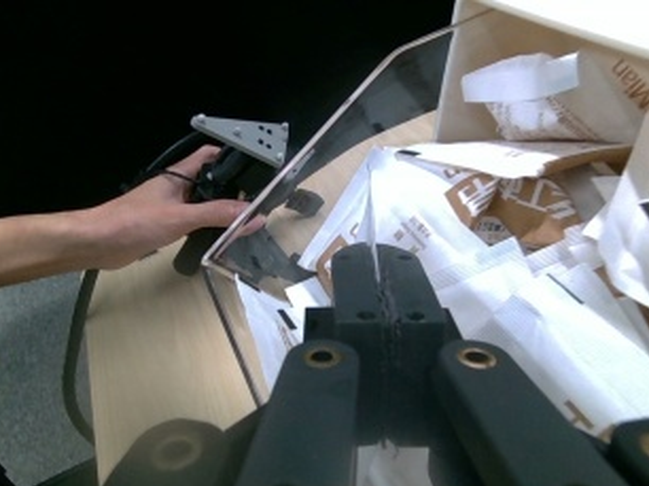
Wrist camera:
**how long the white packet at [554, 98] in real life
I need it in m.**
roughly 0.048 m

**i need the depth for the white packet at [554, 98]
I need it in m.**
roughly 0.128 m

